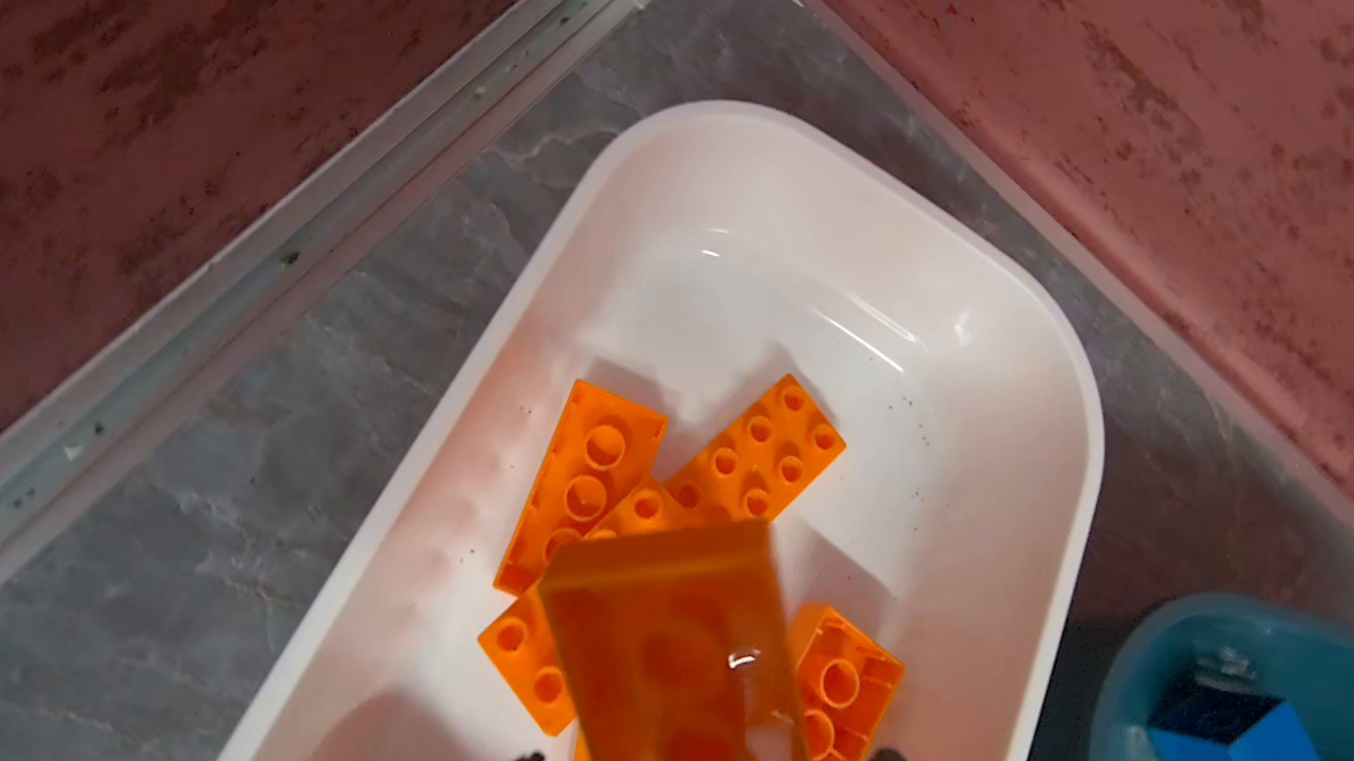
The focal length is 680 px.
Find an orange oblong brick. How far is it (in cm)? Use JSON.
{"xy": [775, 449], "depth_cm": 22.6}
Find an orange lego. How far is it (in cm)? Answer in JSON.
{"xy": [849, 671], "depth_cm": 20.7}
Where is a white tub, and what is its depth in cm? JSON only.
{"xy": [735, 260], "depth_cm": 24.4}
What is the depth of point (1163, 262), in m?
0.304
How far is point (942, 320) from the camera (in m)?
0.225
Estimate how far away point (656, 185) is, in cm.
20.5
